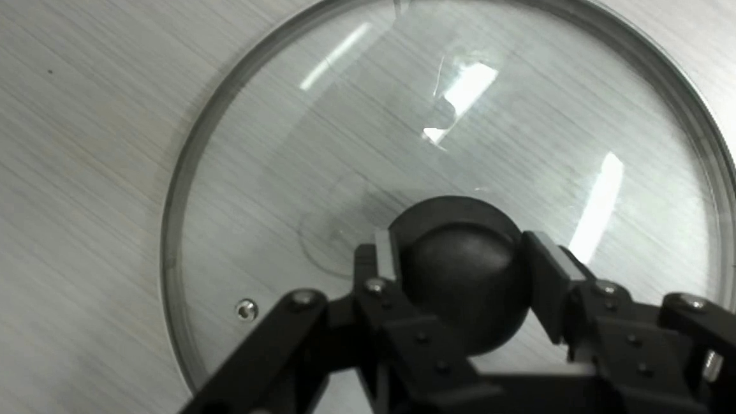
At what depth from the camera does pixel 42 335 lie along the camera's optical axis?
0.714ft

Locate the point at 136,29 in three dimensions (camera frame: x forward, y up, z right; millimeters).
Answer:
(206, 78, -101)

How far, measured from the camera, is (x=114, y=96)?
8.20 inches

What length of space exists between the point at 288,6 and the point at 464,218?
4.69 inches

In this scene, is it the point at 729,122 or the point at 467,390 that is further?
the point at 729,122

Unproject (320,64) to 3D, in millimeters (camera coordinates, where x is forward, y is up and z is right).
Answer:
(207, 63, -21)

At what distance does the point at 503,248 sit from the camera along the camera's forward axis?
6.13 inches

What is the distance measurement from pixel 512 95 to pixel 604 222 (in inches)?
2.70

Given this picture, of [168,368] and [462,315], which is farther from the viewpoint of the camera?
[168,368]

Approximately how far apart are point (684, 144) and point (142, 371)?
0.260 metres

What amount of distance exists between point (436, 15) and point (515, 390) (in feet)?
0.540

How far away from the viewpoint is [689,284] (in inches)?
7.95

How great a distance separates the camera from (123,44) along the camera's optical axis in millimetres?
207

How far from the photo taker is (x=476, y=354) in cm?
15.7

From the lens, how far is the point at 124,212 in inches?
8.32

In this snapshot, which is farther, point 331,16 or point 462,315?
point 331,16

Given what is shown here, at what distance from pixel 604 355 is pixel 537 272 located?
6.2 cm

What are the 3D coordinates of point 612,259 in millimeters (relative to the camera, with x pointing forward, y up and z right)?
(204, -23, 107)

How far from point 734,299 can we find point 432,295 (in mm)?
142

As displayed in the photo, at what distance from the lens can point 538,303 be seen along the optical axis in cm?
15.5

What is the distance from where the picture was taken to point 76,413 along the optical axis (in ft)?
0.717

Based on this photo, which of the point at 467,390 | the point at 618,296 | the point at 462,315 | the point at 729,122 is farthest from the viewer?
the point at 729,122

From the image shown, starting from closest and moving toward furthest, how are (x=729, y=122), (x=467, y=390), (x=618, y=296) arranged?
(x=467, y=390), (x=618, y=296), (x=729, y=122)
